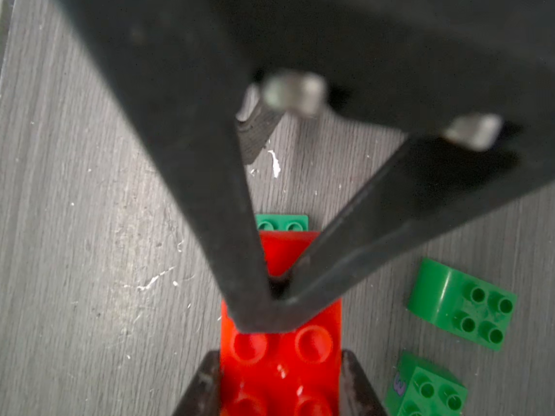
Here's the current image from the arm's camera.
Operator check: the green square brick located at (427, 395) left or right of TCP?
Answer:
Right.
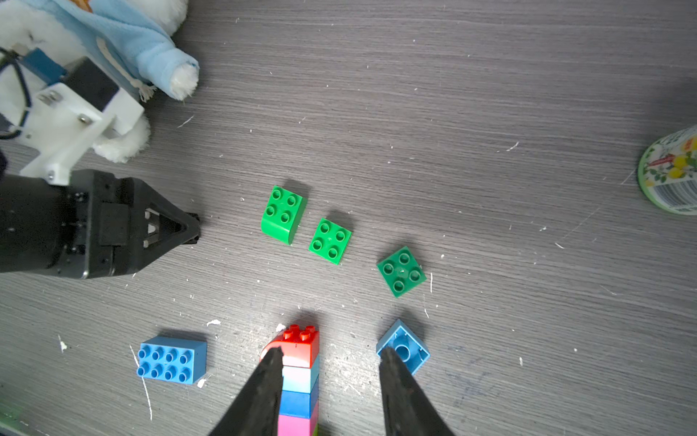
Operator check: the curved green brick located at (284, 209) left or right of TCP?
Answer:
Left.
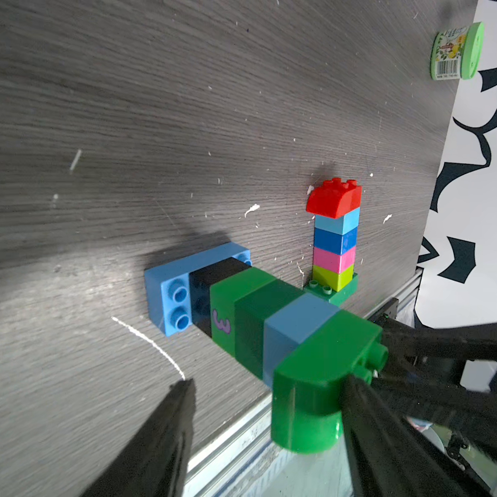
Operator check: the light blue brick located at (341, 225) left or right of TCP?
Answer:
Right.
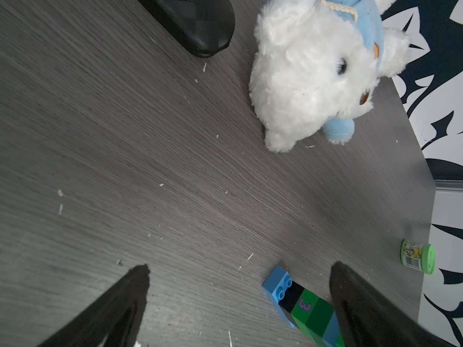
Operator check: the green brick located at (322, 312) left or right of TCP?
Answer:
Right.
